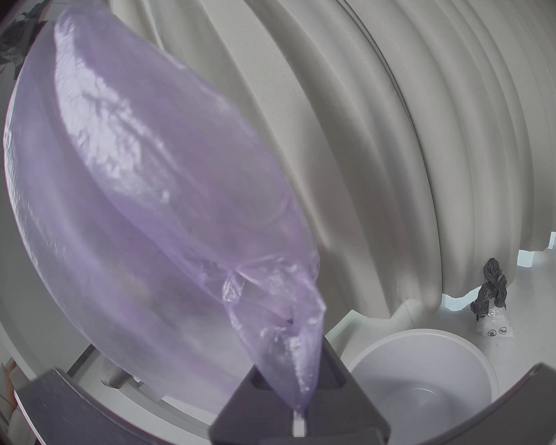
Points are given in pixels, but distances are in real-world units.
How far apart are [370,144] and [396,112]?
0.362 ft

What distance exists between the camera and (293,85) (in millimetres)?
292

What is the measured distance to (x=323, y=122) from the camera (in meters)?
0.306

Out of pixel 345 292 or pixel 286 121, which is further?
pixel 345 292

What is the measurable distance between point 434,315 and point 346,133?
570 mm

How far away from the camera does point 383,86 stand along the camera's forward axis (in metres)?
0.228

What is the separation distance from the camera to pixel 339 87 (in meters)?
0.322

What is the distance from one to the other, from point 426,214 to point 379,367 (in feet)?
1.013

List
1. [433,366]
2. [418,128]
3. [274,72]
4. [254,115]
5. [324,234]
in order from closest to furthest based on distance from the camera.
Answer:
[433,366] → [418,128] → [274,72] → [254,115] → [324,234]

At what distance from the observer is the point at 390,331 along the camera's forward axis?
1.347 ft

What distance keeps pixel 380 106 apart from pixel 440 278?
1.406 feet

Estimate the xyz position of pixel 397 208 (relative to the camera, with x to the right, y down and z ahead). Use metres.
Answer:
(0.285, -0.037, 0.364)

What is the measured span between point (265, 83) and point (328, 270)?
1.684ft

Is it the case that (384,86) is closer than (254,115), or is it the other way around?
(384,86)

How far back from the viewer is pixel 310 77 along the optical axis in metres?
0.296

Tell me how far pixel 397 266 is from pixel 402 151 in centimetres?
31.4

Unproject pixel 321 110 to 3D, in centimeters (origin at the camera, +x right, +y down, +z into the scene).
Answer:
(8.0, -22.0, 30.5)

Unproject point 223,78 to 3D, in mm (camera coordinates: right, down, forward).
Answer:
(-142, -356, 359)

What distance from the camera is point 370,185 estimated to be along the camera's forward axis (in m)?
0.363

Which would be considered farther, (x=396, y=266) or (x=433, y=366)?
(x=396, y=266)

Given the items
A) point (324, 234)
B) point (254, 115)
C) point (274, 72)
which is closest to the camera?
point (274, 72)

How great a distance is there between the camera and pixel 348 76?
0.948 ft

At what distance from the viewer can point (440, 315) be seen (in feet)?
1.129
